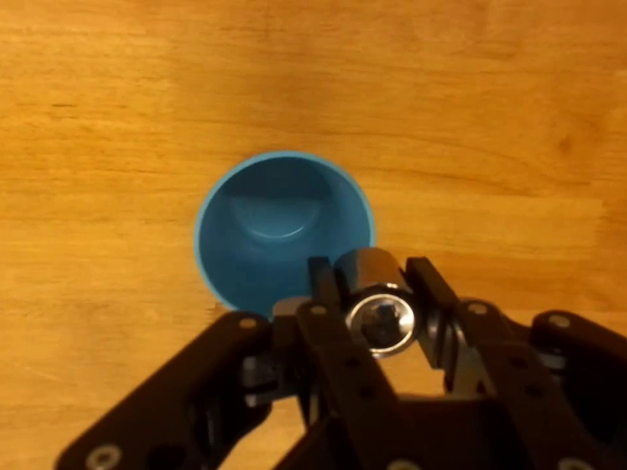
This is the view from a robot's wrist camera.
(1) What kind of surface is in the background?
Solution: A light brown wooden surface
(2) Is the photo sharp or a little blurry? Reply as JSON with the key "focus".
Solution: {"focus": "a little blurry"}
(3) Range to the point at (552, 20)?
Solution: ~27.3 cm
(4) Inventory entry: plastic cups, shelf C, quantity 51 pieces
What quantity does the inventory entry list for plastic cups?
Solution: The entry lists 51 pieces.
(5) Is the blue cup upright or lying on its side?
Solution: Upright
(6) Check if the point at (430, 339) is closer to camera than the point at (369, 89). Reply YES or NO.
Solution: YES
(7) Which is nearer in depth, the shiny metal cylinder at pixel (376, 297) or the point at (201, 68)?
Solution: The shiny metal cylinder at pixel (376, 297)
